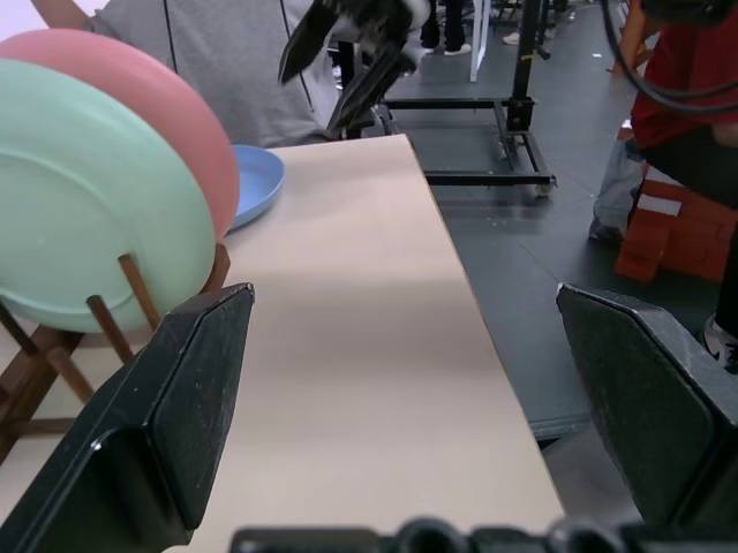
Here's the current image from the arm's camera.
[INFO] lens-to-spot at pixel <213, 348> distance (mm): 79
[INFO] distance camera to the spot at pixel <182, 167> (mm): 274
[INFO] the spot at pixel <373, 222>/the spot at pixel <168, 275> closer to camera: spot at pixel <168, 275>
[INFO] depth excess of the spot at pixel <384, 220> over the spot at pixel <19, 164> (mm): 212
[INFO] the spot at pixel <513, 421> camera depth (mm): 275
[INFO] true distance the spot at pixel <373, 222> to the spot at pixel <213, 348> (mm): 385
